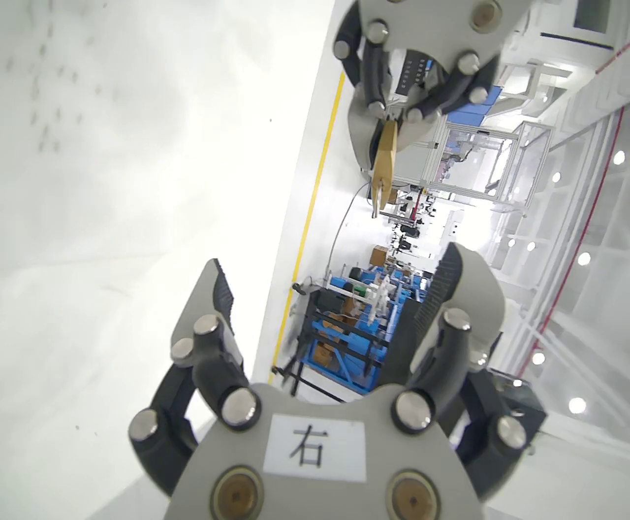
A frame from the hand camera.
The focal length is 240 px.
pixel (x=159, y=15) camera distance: 0.18m
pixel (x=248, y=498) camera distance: 0.04m
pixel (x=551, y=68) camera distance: 4.24m
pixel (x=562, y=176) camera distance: 4.55m
